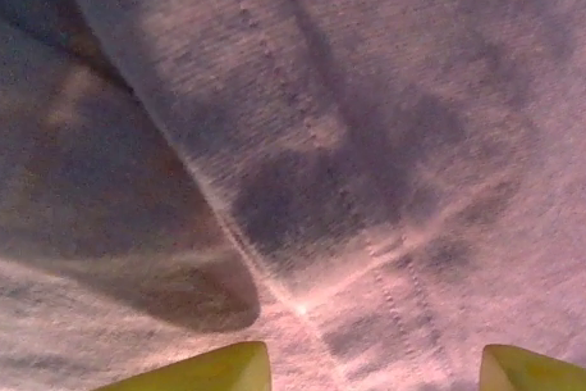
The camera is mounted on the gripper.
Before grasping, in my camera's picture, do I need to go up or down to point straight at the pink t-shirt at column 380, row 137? up
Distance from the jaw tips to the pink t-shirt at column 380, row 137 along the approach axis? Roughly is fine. ~3 cm
